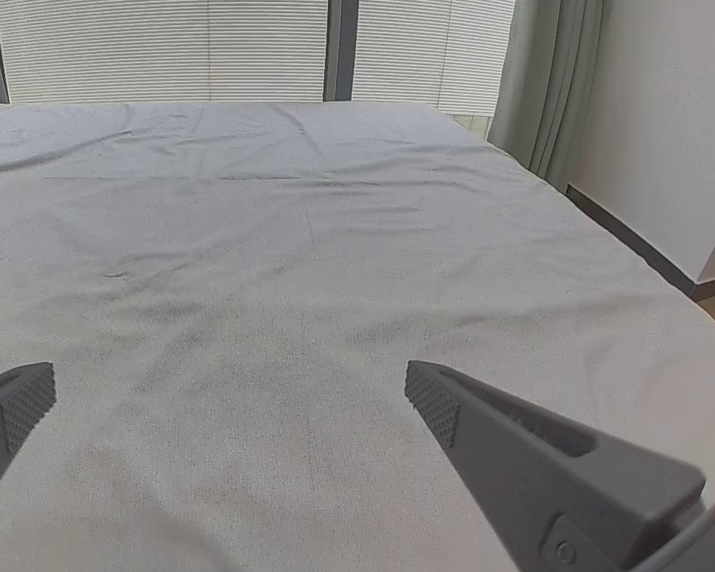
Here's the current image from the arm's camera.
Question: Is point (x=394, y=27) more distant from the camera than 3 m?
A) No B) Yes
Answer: A)

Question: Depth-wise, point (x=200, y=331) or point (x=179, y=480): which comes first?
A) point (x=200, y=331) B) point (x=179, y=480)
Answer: B)

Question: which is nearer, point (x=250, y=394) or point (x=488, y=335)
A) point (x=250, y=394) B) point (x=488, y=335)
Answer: A)

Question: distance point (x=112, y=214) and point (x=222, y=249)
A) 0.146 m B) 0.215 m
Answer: B)

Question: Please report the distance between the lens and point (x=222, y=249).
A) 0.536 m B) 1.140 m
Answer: A)

